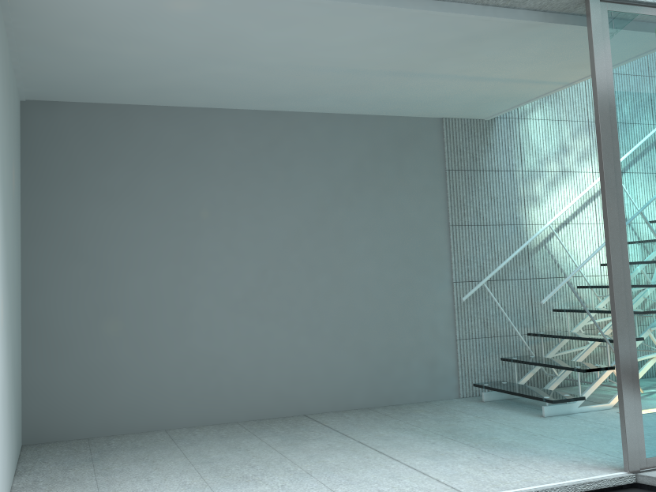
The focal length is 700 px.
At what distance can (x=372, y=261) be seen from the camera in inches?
190

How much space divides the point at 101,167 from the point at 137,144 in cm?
26

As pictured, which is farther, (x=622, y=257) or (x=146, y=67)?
(x=146, y=67)

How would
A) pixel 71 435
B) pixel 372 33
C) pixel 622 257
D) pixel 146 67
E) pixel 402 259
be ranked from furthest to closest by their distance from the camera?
pixel 402 259
pixel 71 435
pixel 146 67
pixel 372 33
pixel 622 257

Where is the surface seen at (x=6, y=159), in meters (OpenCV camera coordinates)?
(-1.39, -0.38, 2.97)

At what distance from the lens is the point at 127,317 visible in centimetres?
421

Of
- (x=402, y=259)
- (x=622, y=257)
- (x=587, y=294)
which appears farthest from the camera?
(x=587, y=294)

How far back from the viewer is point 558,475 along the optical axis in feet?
9.83

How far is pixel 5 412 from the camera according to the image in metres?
2.79

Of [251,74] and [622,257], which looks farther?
[251,74]

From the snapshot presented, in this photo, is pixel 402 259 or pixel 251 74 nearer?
pixel 251 74

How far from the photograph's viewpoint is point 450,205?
5049 mm

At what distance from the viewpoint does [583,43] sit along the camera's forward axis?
3594 mm

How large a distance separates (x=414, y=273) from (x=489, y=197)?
835mm

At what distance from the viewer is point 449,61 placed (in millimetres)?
3777

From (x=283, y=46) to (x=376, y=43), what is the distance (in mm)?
455

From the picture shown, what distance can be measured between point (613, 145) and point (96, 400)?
3.11m

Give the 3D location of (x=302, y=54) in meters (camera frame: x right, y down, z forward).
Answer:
(-0.13, -0.97, 3.52)

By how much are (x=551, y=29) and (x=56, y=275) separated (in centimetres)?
302

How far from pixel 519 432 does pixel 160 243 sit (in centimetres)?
235

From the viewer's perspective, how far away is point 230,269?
175 inches

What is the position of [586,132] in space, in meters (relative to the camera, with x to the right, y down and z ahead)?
(2.03, -0.89, 5.54)

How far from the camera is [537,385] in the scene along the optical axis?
5.22 metres
